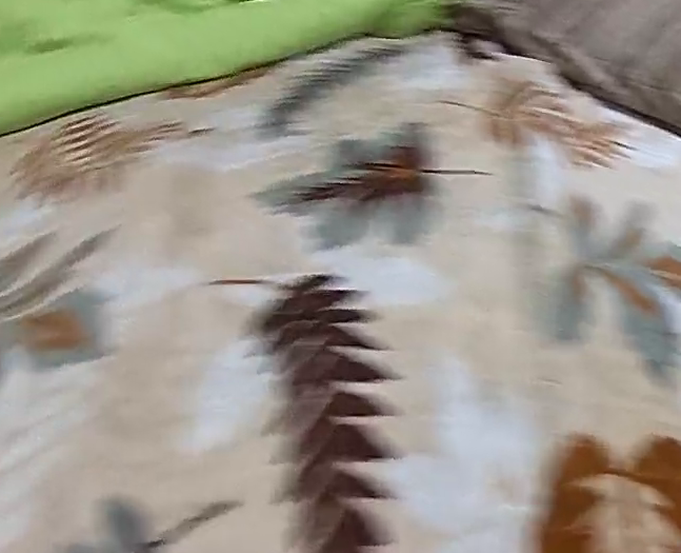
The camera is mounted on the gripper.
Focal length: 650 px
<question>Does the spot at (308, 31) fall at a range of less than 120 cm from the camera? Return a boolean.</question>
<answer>True</answer>
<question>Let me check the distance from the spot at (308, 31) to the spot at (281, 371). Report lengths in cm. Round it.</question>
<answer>Approximately 44 cm.</answer>
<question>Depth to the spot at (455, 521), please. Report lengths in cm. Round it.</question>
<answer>Approximately 22 cm.</answer>
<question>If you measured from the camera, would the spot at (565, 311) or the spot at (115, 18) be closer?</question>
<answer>The spot at (565, 311).</answer>
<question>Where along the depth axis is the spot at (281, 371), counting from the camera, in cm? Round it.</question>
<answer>Approximately 29 cm.</answer>
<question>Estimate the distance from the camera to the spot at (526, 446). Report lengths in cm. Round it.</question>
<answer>Approximately 25 cm.</answer>
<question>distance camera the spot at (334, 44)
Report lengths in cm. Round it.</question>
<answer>Approximately 65 cm.</answer>
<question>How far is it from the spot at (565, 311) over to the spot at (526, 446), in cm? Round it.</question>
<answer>Approximately 9 cm.</answer>
